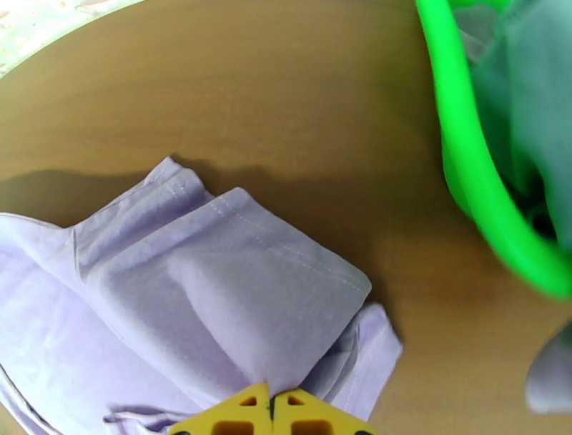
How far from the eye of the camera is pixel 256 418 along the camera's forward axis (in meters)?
0.067

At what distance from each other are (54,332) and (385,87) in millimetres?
355

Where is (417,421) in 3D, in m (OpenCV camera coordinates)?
(0.100, 0.132, 0.167)

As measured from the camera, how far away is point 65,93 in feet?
0.743

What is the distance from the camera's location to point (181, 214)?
0.188m

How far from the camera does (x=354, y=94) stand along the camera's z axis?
0.180m

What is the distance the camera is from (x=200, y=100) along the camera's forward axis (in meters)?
0.197

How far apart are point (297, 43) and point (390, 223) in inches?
5.75

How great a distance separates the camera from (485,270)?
163mm

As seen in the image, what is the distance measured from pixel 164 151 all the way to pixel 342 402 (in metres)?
0.205

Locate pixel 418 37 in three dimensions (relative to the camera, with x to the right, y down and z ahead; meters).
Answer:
(0.108, -0.155, 0.172)

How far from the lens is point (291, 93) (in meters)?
0.187

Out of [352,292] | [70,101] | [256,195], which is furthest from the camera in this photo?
[70,101]

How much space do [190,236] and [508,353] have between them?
0.239m

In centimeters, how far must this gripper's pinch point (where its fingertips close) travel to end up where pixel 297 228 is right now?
10.9

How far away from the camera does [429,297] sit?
0.557 ft

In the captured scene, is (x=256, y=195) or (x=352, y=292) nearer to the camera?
(x=352, y=292)

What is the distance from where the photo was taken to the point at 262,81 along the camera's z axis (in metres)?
0.190

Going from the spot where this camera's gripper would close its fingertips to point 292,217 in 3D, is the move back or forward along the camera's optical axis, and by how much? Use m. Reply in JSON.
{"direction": "forward", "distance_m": 0.095}

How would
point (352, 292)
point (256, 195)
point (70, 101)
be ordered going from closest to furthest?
point (352, 292)
point (256, 195)
point (70, 101)

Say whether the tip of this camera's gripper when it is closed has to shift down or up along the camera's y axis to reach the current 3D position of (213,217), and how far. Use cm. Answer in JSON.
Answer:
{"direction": "up", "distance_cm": 6.1}

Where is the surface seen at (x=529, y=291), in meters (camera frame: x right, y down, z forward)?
(0.183, 0.039, 0.156)

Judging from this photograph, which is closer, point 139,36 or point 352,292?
point 352,292

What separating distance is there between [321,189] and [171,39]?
7.42 inches

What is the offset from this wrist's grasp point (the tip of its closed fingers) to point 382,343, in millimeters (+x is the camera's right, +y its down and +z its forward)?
(60, 15, 77)

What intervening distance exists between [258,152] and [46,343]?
283 millimetres
